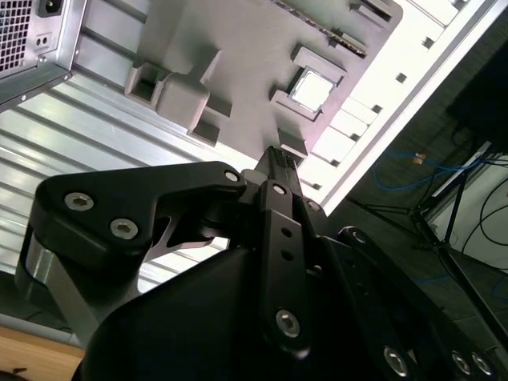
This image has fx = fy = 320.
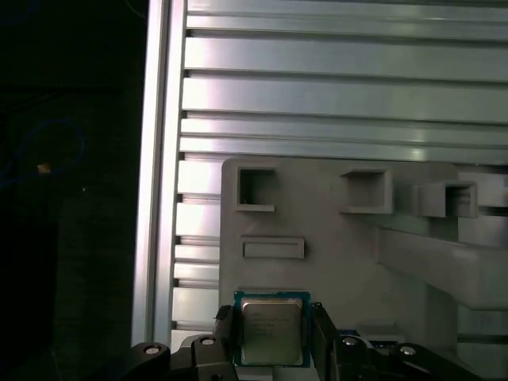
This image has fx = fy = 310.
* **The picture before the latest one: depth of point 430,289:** 180 cm.
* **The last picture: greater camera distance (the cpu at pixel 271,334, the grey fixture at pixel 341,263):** The grey fixture.
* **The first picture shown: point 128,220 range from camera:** 8 cm.
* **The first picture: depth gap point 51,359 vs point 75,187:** 80 cm.
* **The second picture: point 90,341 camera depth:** 113 cm.
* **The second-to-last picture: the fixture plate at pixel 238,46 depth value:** 32 cm.
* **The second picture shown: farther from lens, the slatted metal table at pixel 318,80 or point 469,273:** The slatted metal table at pixel 318,80.
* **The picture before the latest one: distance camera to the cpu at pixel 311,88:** 33 cm.
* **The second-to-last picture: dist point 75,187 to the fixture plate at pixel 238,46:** 28 cm.
